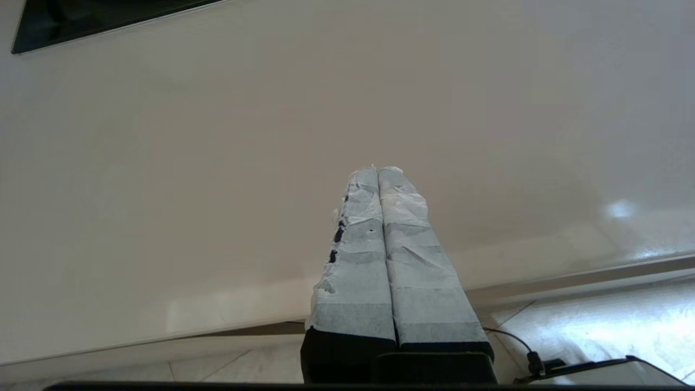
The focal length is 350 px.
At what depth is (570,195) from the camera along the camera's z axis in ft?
0.711

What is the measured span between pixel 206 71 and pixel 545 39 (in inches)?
10.64

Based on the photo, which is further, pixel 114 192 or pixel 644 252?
pixel 114 192

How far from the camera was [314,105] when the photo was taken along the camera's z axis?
10.65 inches

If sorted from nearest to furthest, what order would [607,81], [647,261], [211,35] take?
[647,261] < [607,81] < [211,35]

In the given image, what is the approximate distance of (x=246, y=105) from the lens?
0.921 ft

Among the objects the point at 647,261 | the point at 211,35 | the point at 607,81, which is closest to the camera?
the point at 647,261

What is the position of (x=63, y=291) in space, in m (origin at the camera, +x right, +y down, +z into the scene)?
(-0.206, 0.066, 0.251)

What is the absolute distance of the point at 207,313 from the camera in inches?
9.01

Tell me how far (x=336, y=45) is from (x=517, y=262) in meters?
0.211

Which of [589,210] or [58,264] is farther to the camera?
[58,264]

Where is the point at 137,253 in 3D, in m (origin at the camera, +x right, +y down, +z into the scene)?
(-0.153, 0.038, 0.252)

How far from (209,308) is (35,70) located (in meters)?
0.304

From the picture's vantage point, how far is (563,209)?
0.704ft

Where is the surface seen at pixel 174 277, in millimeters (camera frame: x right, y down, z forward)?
(-120, 53, 241)

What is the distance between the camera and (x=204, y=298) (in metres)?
0.232

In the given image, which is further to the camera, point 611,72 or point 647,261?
point 611,72

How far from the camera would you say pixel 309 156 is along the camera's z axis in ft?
0.841

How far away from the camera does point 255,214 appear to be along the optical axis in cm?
24.8

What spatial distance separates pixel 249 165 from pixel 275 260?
76 mm

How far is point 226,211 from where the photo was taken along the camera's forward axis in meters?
0.252

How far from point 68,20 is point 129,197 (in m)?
0.225

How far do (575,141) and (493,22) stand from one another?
0.369 ft
